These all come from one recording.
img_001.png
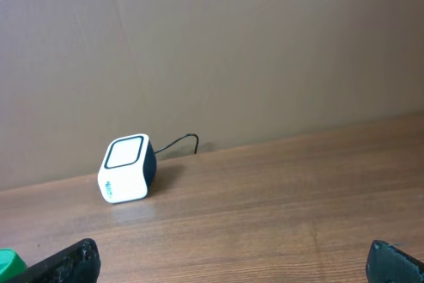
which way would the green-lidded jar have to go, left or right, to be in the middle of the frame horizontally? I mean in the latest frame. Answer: Right
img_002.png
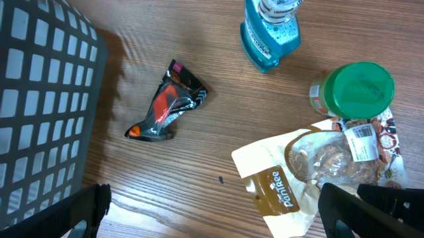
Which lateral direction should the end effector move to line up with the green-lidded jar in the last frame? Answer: Right
